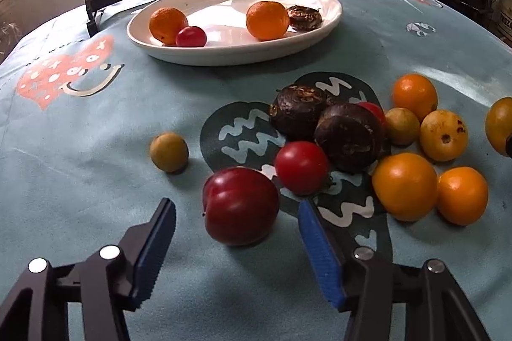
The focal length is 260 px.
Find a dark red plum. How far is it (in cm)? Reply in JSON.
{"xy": [240, 206], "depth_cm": 11.0}
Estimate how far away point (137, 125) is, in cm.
19.8
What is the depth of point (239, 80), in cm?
22.0
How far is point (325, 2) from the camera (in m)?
0.284
